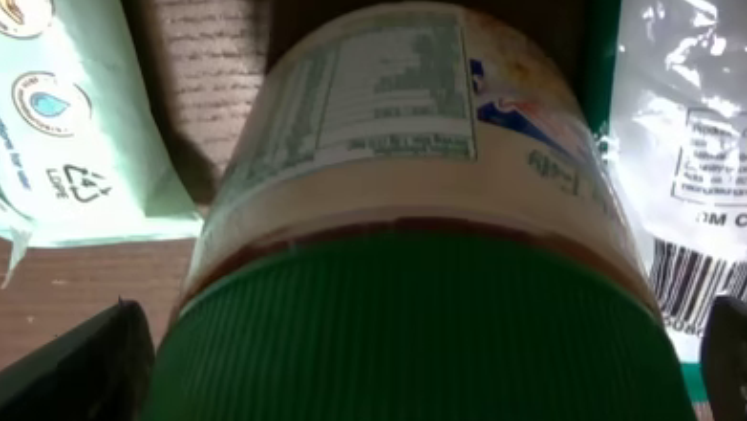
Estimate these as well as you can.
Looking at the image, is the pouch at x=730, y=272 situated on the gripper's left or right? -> Right.
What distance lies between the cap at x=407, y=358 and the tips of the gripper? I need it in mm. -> About 45 millimetres.
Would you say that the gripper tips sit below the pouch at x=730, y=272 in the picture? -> Yes.
